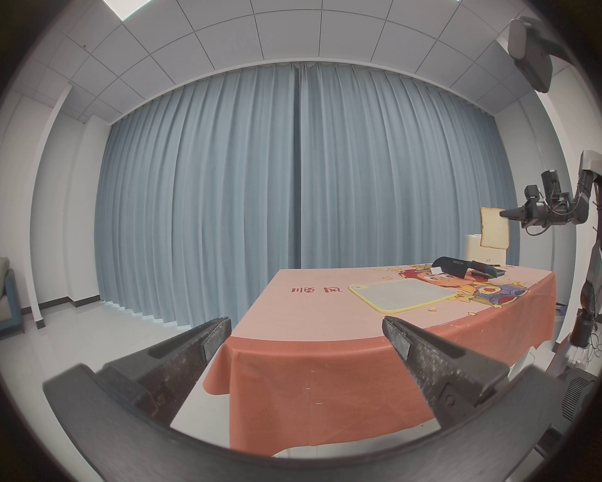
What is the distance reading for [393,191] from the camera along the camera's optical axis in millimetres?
1243

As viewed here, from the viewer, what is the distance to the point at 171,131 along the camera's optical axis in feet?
4.305

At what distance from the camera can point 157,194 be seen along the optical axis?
4.304 feet

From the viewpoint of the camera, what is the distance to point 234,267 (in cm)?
132.1

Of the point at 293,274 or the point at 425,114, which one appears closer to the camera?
the point at 293,274

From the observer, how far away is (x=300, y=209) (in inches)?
49.68

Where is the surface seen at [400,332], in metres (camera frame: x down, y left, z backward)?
(0.052, -0.056, -0.074)

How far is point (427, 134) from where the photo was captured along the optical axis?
1.216 metres

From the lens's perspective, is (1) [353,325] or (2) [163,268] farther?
(2) [163,268]

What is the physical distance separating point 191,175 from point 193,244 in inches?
25.78

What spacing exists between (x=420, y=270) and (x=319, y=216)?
2.688ft

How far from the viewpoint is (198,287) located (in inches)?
52.12

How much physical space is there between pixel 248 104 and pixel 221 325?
1860 millimetres

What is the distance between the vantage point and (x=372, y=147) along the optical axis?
1.242m

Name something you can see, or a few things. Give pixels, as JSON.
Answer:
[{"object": "walls", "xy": [55, 206]}, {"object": "floor", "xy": [93, 339]}]

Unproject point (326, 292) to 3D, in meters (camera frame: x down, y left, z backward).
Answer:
(0.145, -0.072, -0.437)

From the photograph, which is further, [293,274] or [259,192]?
[259,192]

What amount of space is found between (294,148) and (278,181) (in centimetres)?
32.1
